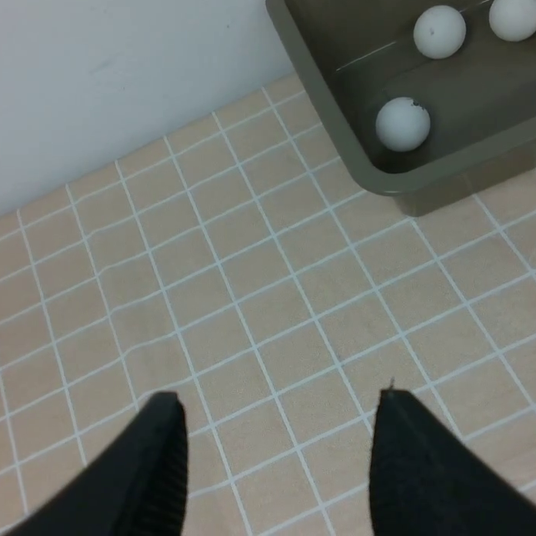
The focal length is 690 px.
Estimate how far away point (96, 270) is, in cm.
56.0
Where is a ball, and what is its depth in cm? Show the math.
Location: (402, 118)
Endpoints: (383, 144), (422, 105)
Span in the image = √((422 − 383)² + (144 − 105)²) = 55 px
Physical span ≈ 3.9 cm
Depth = focal length × physical span / span in the image = 690 × 3.9 / 55 = 48.9 cm
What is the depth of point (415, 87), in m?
0.560
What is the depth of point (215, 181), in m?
0.573
